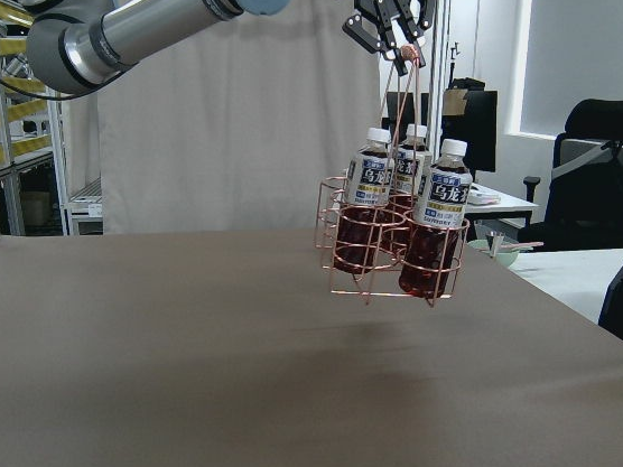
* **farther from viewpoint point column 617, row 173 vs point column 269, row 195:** point column 617, row 173
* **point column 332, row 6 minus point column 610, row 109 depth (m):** -1.09
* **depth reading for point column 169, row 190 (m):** 1.93
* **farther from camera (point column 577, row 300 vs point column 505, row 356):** point column 577, row 300
